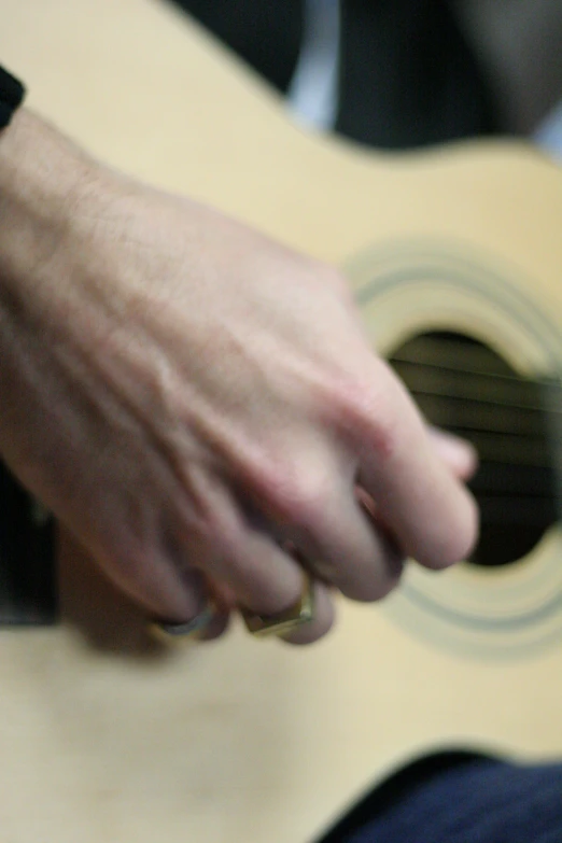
Taking the gold ring @ (x=283, y=617) as the reference, how far behind it is the sound hole @ (x=495, y=436) in depth in cm? Answer in JSON.
=> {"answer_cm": 15.7}
How far does the camera sit from the spot at (x=115, y=710) in cm? Answer in JSON.
=> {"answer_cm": 34.6}
Compute the depth of the spot at (x=393, y=547) in camera coordinates. (in cm) Answer in JSON.
=> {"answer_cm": 35.0}
